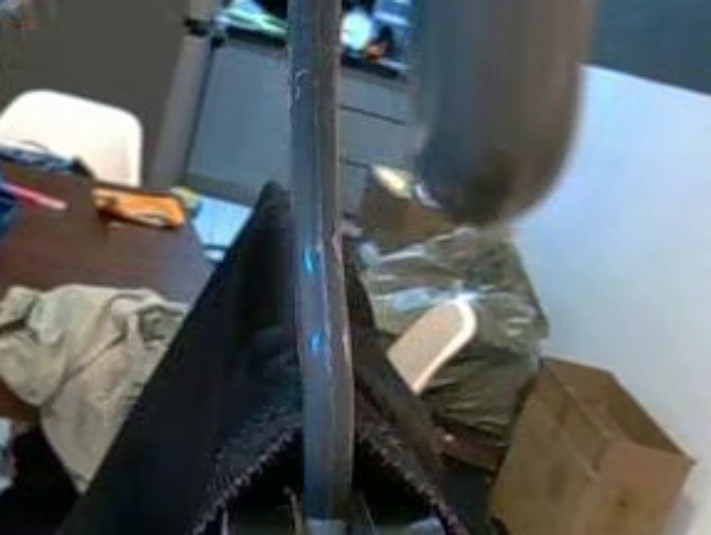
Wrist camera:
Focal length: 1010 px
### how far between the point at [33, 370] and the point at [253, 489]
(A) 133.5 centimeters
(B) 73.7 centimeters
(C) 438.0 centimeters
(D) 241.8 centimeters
B

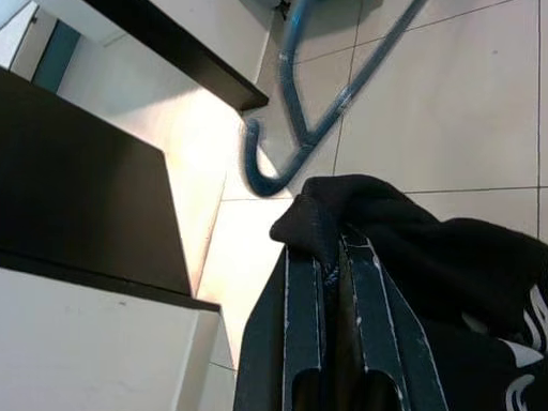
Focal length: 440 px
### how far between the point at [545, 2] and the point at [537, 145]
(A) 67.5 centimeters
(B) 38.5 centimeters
B

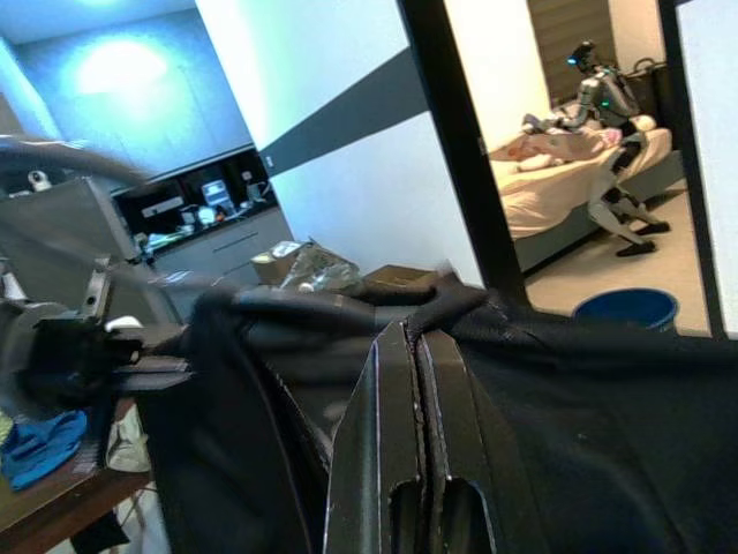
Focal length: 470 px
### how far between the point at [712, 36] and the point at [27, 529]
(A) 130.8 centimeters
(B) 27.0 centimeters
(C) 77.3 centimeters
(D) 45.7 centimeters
A

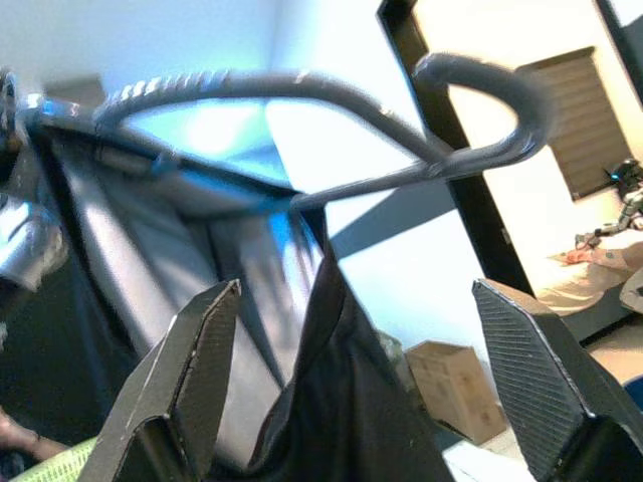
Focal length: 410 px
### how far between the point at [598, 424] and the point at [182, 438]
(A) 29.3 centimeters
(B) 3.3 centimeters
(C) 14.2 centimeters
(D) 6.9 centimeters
D

